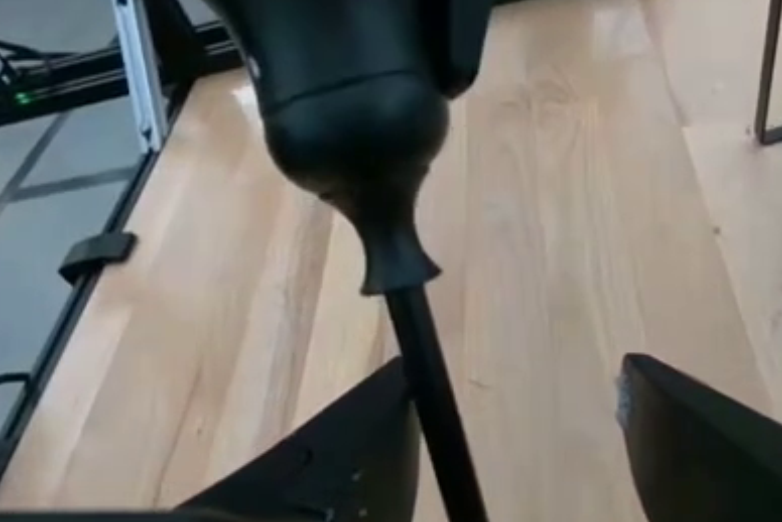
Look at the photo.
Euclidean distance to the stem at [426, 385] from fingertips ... 2.4 cm.
